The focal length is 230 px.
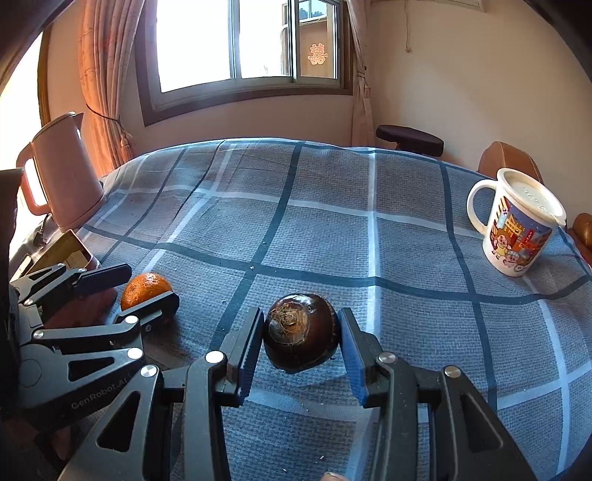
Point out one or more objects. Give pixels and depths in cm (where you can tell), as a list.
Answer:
- pink kettle [65, 174]
- dark brown round fruit [302, 333]: 10.3 cm
- white lidded cartoon mug [518, 229]

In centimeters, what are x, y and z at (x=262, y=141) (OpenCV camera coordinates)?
(-5.3, -16.8, 30.5)

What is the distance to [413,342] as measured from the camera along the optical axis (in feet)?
0.45

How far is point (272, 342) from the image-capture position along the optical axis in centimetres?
10.6

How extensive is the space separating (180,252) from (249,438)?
17.8 cm

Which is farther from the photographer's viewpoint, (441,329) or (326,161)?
(326,161)

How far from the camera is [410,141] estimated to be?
1.45m

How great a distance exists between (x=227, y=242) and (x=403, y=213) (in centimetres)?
19.9

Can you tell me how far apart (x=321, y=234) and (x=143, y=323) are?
17.7 centimetres

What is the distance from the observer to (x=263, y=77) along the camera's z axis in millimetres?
1164

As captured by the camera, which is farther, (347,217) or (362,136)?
(362,136)

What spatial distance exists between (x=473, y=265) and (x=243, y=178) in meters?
0.30

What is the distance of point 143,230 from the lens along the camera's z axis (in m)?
0.25

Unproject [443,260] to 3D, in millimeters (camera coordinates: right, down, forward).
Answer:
(146, 6, 197)

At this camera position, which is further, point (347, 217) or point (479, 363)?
point (347, 217)

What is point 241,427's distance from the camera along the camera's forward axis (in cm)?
10.0

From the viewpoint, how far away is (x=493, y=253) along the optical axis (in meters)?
0.18

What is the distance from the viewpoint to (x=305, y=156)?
11.17 inches
